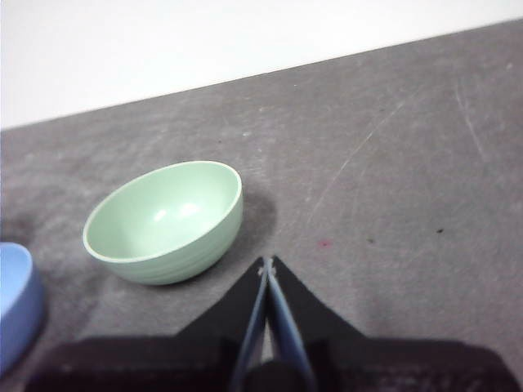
Operator: Which way to the green bowl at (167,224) from the tool tip, left or right?
Robot: Left
Operator: Please report the distance between the lens and the green bowl.
Robot: ~36.8 cm
